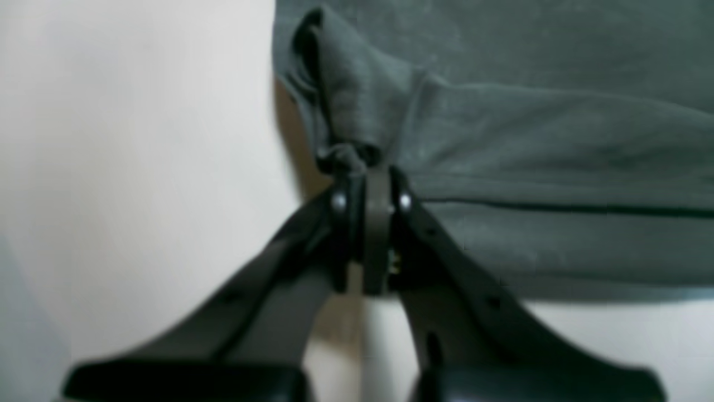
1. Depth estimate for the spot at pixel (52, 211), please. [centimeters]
14.1
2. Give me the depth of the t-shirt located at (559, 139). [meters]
0.150
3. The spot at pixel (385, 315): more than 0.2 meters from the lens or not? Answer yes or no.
no
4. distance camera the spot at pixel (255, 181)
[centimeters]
14.3
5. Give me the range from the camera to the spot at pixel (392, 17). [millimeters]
155
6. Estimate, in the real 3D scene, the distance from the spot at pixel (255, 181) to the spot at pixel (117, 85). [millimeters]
84
